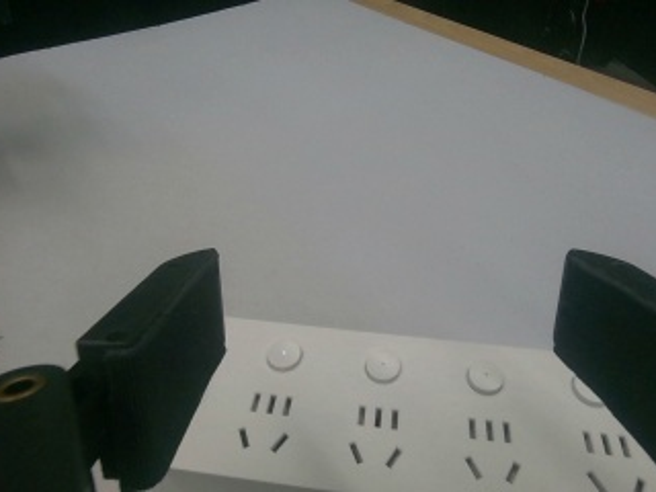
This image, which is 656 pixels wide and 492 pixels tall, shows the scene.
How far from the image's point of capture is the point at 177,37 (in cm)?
55.0

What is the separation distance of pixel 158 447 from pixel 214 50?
53.1cm

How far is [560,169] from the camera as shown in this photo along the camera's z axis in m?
0.339

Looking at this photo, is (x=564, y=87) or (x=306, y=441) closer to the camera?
(x=306, y=441)

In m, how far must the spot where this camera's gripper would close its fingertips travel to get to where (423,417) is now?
0.086

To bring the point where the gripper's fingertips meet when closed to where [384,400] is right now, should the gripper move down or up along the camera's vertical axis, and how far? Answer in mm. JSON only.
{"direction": "down", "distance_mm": 55}

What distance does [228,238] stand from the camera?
290 millimetres

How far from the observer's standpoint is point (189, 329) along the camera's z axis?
78mm

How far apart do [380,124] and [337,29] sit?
243mm

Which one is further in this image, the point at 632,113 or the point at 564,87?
the point at 564,87

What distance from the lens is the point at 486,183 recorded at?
12.86 inches

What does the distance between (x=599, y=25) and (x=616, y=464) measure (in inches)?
73.97

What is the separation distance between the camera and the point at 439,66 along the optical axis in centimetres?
47.7

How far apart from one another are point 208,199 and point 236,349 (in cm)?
15.5

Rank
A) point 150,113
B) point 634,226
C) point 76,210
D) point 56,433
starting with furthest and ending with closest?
1. point 150,113
2. point 76,210
3. point 634,226
4. point 56,433

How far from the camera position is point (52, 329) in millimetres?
243

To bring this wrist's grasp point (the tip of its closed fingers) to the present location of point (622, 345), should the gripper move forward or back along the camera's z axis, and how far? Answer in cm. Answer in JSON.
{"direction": "back", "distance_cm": 3.5}

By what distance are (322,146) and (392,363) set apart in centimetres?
22.6

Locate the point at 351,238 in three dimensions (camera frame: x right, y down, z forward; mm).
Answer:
(15, -5, 288)

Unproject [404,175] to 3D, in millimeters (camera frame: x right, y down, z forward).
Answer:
(58, -54, 337)

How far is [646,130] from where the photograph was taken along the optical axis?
37.7 centimetres

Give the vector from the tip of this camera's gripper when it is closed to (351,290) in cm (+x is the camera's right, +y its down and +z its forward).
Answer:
(0.2, 1.9, 14.5)

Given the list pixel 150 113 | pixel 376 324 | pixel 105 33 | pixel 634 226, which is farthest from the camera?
pixel 105 33

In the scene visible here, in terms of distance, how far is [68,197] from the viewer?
1.064 ft

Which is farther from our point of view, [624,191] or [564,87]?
[564,87]

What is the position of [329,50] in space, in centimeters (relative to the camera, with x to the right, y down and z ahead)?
(0.1, -22.7, 51.5)
